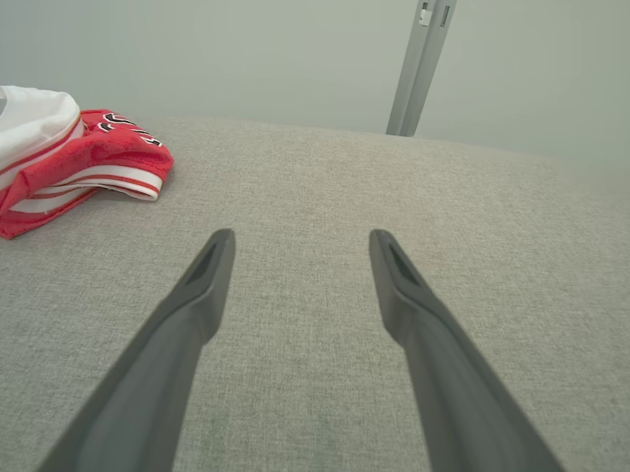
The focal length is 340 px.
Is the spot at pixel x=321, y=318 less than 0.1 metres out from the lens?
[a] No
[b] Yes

a

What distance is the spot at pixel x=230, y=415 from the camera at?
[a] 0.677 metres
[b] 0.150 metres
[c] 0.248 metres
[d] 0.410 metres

b

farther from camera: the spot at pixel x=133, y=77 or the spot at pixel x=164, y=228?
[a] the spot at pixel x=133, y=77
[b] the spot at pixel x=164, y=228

a

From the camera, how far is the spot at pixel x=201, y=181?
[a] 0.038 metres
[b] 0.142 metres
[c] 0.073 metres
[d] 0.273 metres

d

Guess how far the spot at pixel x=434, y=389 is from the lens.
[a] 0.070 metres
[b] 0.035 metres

a

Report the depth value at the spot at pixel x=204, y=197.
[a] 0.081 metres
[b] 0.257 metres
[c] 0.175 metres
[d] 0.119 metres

b

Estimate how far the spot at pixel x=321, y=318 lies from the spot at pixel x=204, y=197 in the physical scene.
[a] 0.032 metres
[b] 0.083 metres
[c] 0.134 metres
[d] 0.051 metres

c

